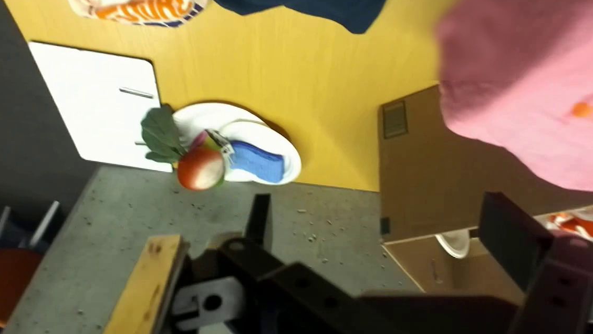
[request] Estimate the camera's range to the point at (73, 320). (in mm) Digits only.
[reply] 646
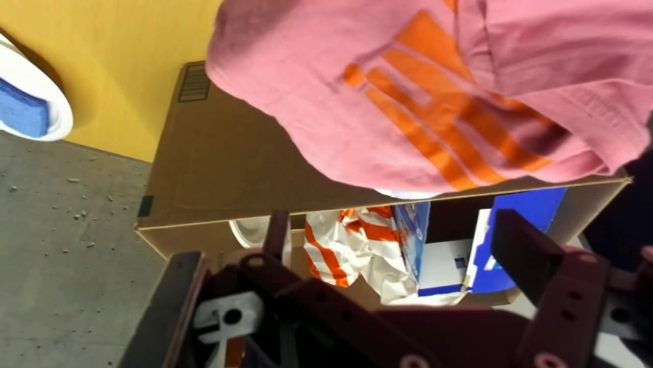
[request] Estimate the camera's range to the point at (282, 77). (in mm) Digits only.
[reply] 218
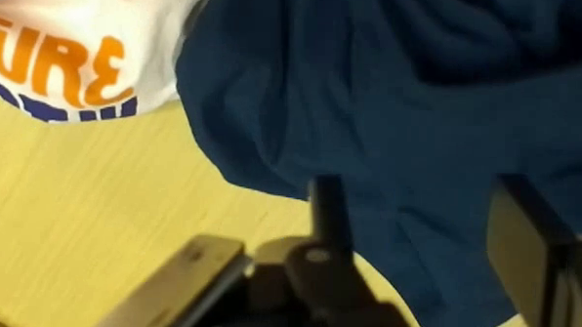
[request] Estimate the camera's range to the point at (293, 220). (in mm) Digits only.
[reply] 418
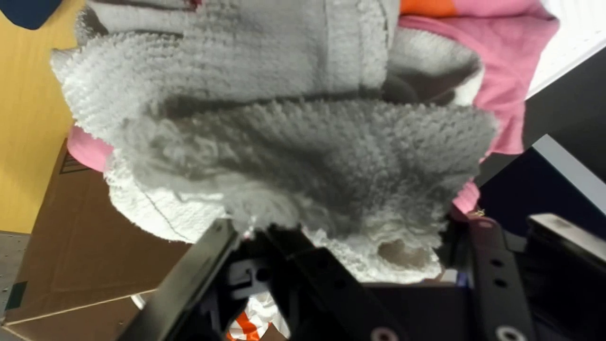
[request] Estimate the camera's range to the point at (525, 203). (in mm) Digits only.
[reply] 2154
